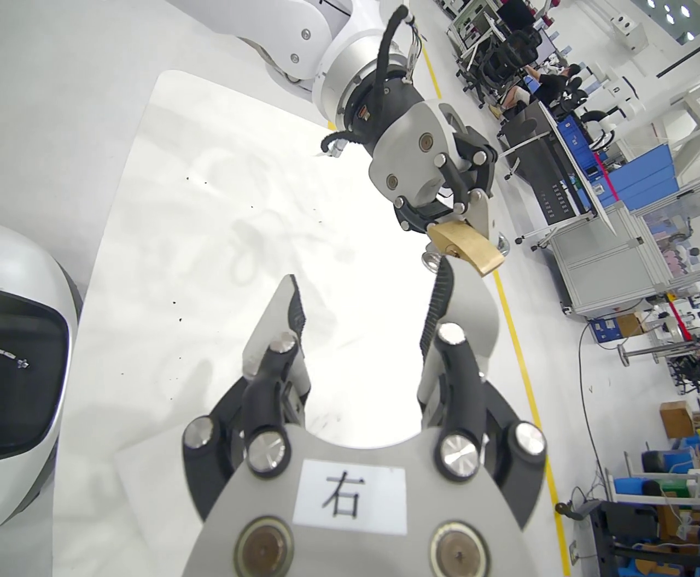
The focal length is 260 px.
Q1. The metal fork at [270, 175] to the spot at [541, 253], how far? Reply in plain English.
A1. This photo doesn't show any metal fork.

Q2. How far is the tabletop at [218, 217] from where the picture was taken? Reply in plain English.
A2. Looks like 0.34 metres.

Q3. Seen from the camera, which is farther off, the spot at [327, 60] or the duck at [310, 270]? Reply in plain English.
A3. I can't spot any duck.

